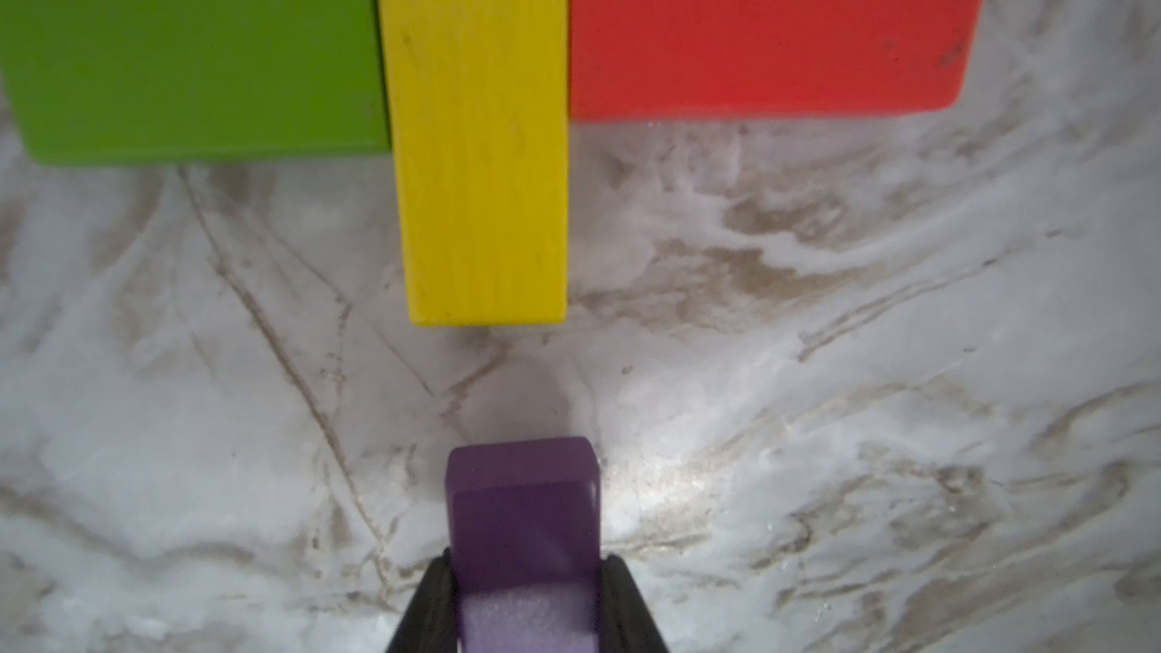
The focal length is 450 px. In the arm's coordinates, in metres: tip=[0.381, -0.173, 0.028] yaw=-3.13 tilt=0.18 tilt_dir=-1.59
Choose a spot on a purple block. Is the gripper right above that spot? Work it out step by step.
Purple block: pixel (520, 499)
Where the gripper would land: (528, 579)
Error right in the picture ≈ -0.002 m
Error up in the picture ≈ 0.022 m
Picture right, in the arm's axes = (cos(yaw), sin(yaw)) = (cos(-3.13), sin(-3.13)) = (-1.000, -0.012)
Picture up, in the arm's axes = (-sin(yaw), cos(yaw)) = (0.012, -1.000)
Move = error right * picture right + error up * picture up = -0.002 * (-1.000, -0.012) + 0.022 * (0.012, -1.000) = (0.002, -0.022) m
Goal = tip + move = (0.381, -0.173) + (0.002, -0.022) = (0.383, -0.195) m
Distance to move = sqrt(0.002^2 + (-0.022)^2) = 0.022 m
Lined up (within 0.02 m)? 0.022 >= 0.02, so no
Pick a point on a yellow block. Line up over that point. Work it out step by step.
Yellow block: pixel (481, 117)
Where the gripper would land: (528, 579)
Error right in the picture ≈ -0.007 m
Error up in the picture ≈ 0.084 m
Picture right, in the arm's axes = (cos(yaw), sin(yaw)) = (cos(-3.13), sin(-3.13)) = (-1.000, -0.012)
Picture up, in the arm's axes = (-sin(yaw), cos(yaw)) = (0.012, -1.000)
Move = error right * picture right + error up * picture up = -0.007 * (-1.000, -0.012) + 0.084 * (0.012, -1.000) = (0.008, -0.084) m
Goal = tip + move = (0.381, -0.173) + (0.008, -0.084) = (0.389, -0.257) m
Distance to move = sqrt(0.008^2 + (-0.084)^2) = 0.084 m
Lined up before moving (within 0.02 m)? 0.084 >= 0.02, so no
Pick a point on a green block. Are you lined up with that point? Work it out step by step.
Green block: pixel (187, 42)
Where the gripper would land: (528, 579)
Error right in the picture ≈ -0.052 m
Error up in the picture ≈ 0.095 m
Picture right, in the arm's axes = (cos(yaw), sin(yaw)) = (cos(-3.13), sin(-3.13)) = (-1.000, -0.012)
Picture up, in the arm's axes = (-sin(yaw), cos(yaw)) = (0.012, -1.000)
Move = error right * picture right + error up * picture up = -0.052 * (-1.000, -0.012) + 0.095 * (0.012, -1.000) = (0.053, -0.094) m
Goal = tip + move = (0.381, -0.173) + (0.053, -0.094) = (0.434, -0.267) m
Distance to move = sqrt(0.053^2 + (-0.094)^2) = 0.108 m
Lined up (within 0.02 m)? 0.108 >= 0.02, so no
